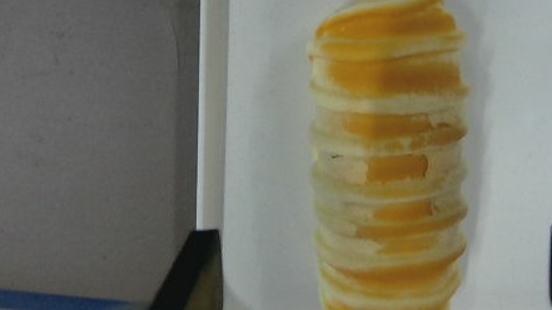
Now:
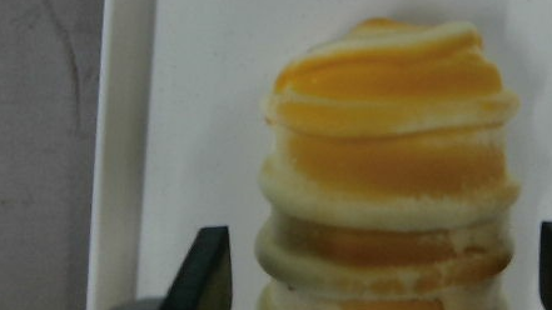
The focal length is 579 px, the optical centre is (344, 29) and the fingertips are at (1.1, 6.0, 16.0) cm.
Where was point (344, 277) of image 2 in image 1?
[368, 143]
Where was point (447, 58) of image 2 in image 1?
[422, 11]
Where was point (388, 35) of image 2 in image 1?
out of view
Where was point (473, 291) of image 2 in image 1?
[444, 150]
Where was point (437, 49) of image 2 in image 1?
[416, 6]
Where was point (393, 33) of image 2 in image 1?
out of view
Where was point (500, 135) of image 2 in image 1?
[455, 56]
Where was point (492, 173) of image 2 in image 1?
[452, 79]
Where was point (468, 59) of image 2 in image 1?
[435, 11]
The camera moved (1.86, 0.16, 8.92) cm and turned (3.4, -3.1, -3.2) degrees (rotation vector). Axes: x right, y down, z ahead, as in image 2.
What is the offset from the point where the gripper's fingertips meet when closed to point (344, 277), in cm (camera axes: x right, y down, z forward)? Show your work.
In image 1: (368, 143)
Lens distortion: small
With the camera's turn undone = (368, 143) rotated by (-3.4, 3.1, 3.2) degrees = (393, 182)
Disparity in y = 182 - 277 = -95 px
Pixels from centre = 182 - 29 = 153 px
Depth = (focal length * move down - pixels from centre * move ahead) / disparity = (579 * 0.16 - 153 * 8.92) / (-95) = (92.64 - 1364.76) / (-95) = -1272.12 / (-95) = 13.4 cm
Right of the camera = (x - centre x) * depth / focal length = (344 - 344) * 13.4 / 579 = 0.0 cm
Down from the camera = (y - centre y) * depth / focal length = (277 - 29) * 13.4 / 579 = 5.7 cm
Offset = (right, down, depth) - fingertips = (0.0, 5.7, 13.4) - (1.1, 6.0, 16.0) = (-1.1, -0.3, -2.6) cm
Would the fingertips close on that exact spot? maybe
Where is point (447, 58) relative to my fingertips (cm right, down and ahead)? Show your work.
In image 1: (422, 11)
Lens distortion: small
With the camera's turn undone = (422, 11) rotated by (-3.4, 3.1, 3.2) degrees = (454, 51)
Disparity in x = 454 - 447 = 7 px, too small to triangulate
Estimated depth ~ 14.3 cm
Right of the camera = (x - centre x) * depth / focal length = (447 - 344) * 14.3 / 579 = 2.5 cm
Down from the camera = (y - centre y) * depth / focal length = (58 - 29) * 14.3 / 579 = 0.7 cm
Offset = (right, down, depth) - fingertips = (2.5, 0.7, 14.3) - (1.1, 6.0, 16.0) = (1.4, -5.3, -1.7) cm
Would the fingertips close on that exact spot? no
